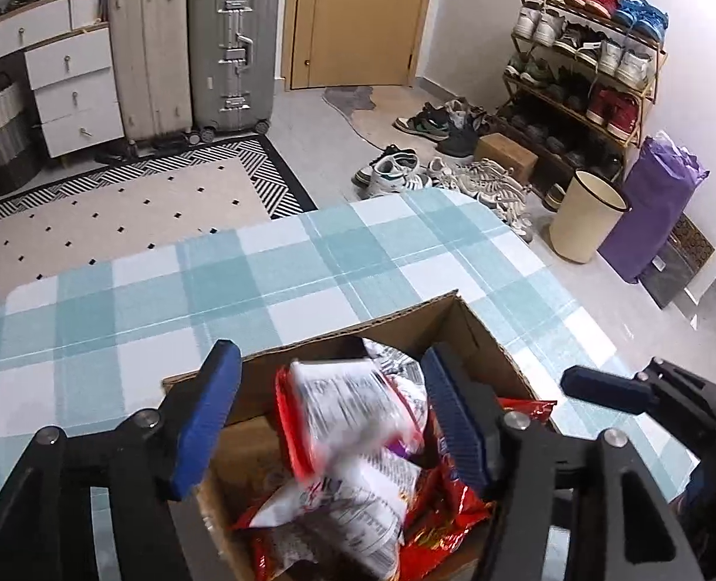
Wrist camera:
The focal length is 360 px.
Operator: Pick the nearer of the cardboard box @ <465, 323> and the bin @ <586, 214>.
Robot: cardboard box
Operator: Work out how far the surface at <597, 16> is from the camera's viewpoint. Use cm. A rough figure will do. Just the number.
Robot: 104
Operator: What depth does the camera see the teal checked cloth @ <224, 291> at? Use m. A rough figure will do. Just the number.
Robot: 0.38
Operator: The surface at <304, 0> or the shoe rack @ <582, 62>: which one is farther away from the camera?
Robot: surface at <304, 0>
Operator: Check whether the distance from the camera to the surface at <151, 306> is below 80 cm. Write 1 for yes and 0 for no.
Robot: 1
